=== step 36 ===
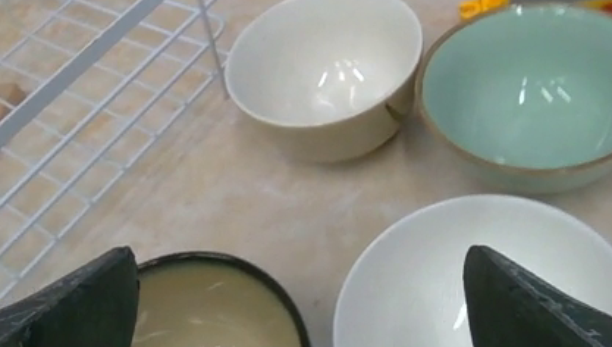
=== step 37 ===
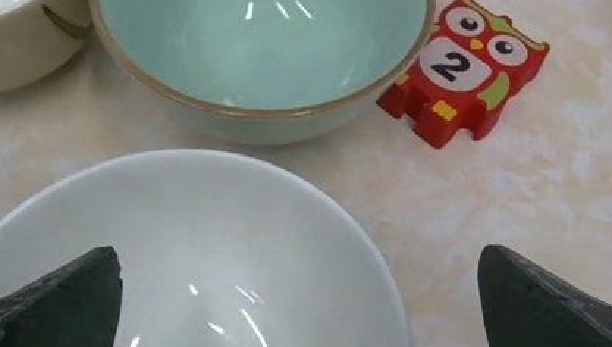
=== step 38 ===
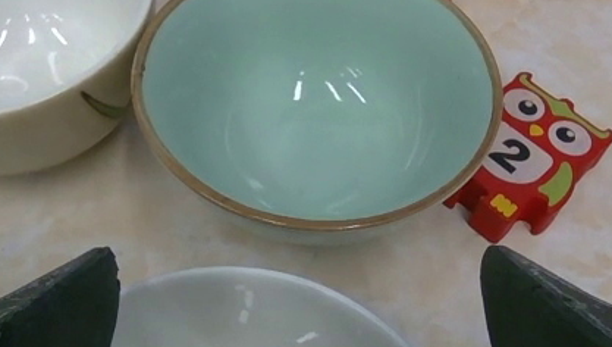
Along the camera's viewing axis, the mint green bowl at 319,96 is 0.247 m out.
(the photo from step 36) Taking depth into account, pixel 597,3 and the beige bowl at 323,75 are 0.178 m apart.
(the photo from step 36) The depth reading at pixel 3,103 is 0.491 m.
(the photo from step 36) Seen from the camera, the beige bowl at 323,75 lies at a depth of 0.418 m.
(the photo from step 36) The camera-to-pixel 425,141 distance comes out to 0.388 m.
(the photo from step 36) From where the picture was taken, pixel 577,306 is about 0.105 m away.
